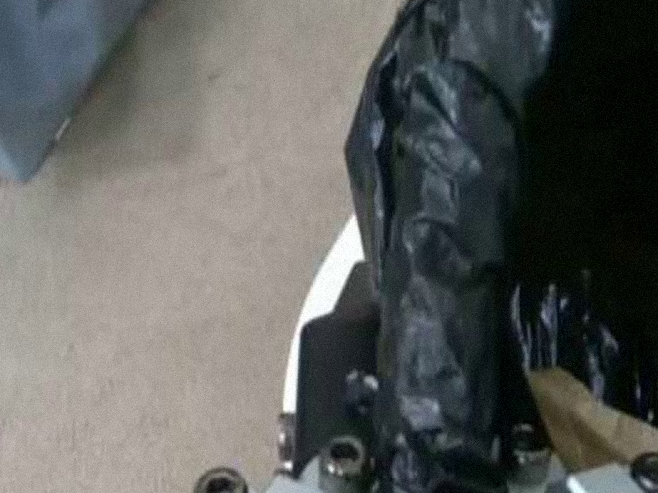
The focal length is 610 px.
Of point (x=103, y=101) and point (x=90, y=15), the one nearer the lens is point (x=90, y=15).
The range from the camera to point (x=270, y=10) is 0.674 m.
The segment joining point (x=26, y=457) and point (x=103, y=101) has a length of 0.283 m.
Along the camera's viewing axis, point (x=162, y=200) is 0.568 m out.
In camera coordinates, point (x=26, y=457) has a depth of 0.464 m.
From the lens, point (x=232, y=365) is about 0.495 m away.
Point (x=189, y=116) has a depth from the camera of 0.612 m.
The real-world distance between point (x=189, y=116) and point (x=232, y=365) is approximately 0.215 m.
